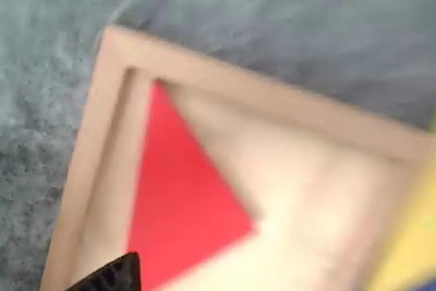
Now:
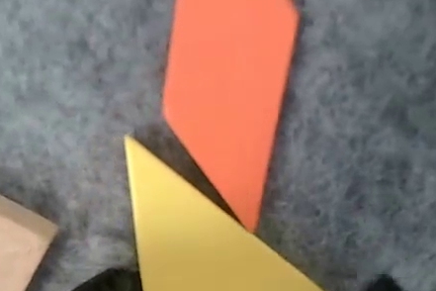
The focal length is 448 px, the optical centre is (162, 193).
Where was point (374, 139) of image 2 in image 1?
out of view
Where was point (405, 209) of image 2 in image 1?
out of view
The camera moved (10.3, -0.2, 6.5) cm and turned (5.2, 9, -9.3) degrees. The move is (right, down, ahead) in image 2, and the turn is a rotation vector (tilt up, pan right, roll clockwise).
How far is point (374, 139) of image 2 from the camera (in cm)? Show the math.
Match in image 1: out of view, so can't triangulate
Depth ~ 10.5 cm
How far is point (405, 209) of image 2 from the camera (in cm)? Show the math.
Match in image 1: out of view, so can't triangulate
Depth ~ 11.1 cm
